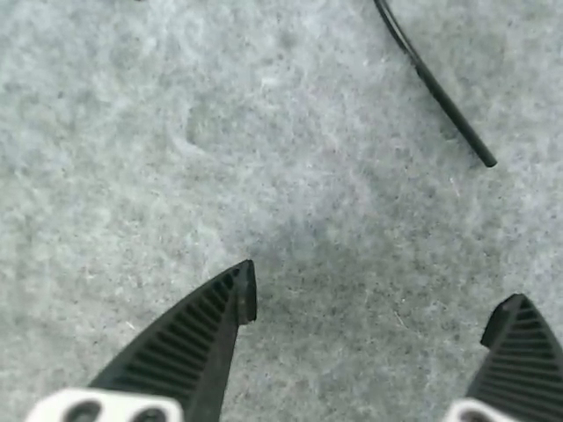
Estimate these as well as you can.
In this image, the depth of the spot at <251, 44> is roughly 5 inches.
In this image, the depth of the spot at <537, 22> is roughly 6 inches.
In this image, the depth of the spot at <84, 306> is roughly 5 inches.
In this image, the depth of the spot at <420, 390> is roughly 6 inches.
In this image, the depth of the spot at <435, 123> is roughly 6 inches.
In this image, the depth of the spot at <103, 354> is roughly 5 inches.
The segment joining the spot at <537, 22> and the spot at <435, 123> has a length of 2 inches.
